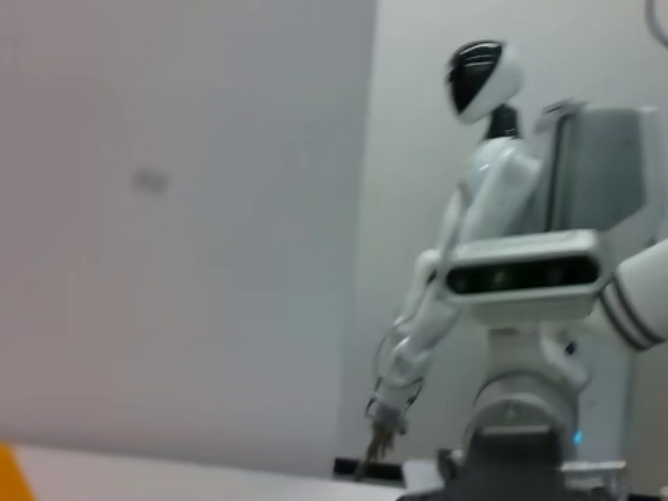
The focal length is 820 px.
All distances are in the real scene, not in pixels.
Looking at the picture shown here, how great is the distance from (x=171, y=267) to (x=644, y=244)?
1.508m

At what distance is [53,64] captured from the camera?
2.591 feet

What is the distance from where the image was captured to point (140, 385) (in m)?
0.815

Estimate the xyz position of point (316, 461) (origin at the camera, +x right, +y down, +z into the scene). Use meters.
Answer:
(-0.017, 0.207, 0.819)

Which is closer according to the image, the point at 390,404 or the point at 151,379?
the point at 151,379

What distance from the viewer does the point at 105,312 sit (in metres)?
0.810

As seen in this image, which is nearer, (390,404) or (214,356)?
(214,356)

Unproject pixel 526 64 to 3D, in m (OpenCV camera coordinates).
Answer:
(0.610, -0.592, 2.596)

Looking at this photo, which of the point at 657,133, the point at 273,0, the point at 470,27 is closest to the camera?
the point at 273,0

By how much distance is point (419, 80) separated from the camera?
2599mm

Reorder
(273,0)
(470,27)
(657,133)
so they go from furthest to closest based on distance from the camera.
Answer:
(470,27) → (657,133) → (273,0)

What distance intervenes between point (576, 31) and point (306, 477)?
7.075 feet

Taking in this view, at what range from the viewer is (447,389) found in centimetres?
260.5

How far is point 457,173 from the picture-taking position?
2.634m

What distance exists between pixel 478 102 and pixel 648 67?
829 mm

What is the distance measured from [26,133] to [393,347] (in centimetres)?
138.1

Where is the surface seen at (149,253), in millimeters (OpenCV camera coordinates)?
(-178, 3, 805)

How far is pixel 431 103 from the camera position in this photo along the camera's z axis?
260.7 centimetres

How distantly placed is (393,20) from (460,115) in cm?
62.4

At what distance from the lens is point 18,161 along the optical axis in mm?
798

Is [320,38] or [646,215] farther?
[646,215]

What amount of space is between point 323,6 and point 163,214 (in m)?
0.252

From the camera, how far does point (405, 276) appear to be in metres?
2.654
